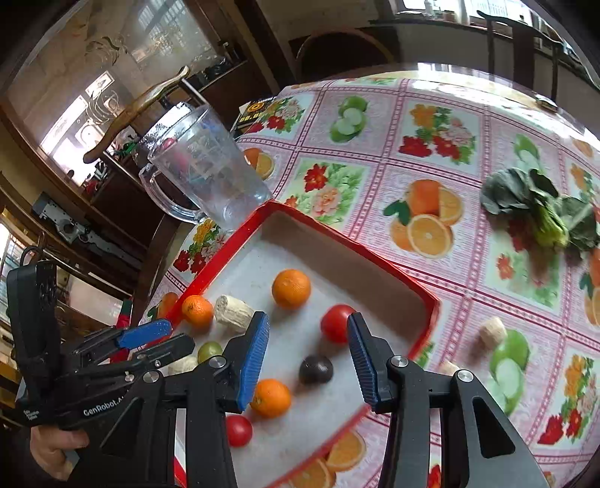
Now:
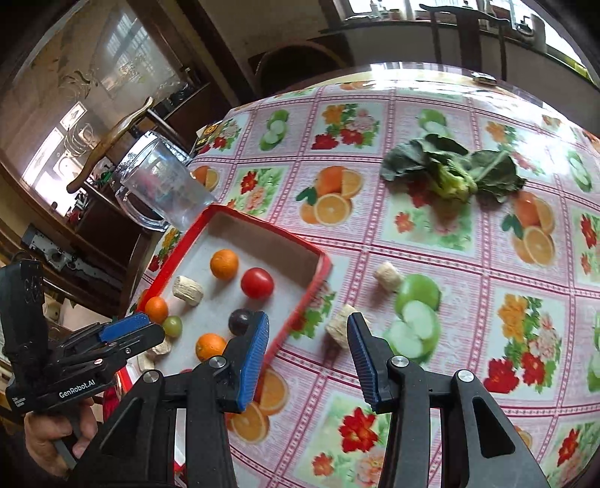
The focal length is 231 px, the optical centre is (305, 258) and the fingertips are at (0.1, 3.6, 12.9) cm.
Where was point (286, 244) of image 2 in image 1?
[379, 275]
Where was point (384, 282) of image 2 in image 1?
[492, 340]
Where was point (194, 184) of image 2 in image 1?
[245, 168]
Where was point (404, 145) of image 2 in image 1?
[504, 173]
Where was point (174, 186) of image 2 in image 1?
[215, 165]
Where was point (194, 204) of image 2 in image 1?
[241, 193]
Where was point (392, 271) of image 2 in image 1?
[502, 331]
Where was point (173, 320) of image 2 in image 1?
[211, 347]
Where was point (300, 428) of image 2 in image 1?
[371, 485]
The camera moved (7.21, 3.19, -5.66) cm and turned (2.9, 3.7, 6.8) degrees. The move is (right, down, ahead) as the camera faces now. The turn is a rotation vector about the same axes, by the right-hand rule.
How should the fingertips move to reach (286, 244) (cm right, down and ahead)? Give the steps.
Match in image 1: (379, 275)
Lens distortion: small
Corrected for the turn = (379, 275) rotated by (-2.9, -3.7, -6.8) degrees = (365, 278)
Parallax in x = 365 - 286 = 79 px
Pixels from centre = 365 - 305 = 60 px
Depth = (focal length * move right - pixels from centre * move ahead) / parallax = (231 * 7.21 - 60 * (-5.66)) / 79 = (1665.51 - (-339.6)) / 79 = 2005.11 / 79 = 25.4 cm
Right of the camera = (x - centre x) * depth / focal length = (286 - 305) * 25.4 / 231 = -2.1 cm
Down from the camera = (y - centre y) * depth / focal length = (244 - 258) * 25.4 / 231 = -1.5 cm
Offset = (right, down, depth) - fingertips = (-2.1, -1.5, 25.4) - (0.1, 3.6, 12.9) = (-2.2, -5.1, 12.5) cm
Between the fingers? no
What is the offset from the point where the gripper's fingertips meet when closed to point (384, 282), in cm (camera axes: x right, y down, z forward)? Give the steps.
Match in image 1: (492, 340)
Lens distortion: too large to triangulate
Depth ≈ 18.4 cm
Right of the camera ≈ 6.6 cm
Down from the camera ≈ 1.9 cm
Offset = (right, down, depth) - fingertips = (6.6, 1.9, 18.4) - (0.1, 3.6, 12.9) = (6.5, -1.7, 5.5) cm
Between the fingers? no
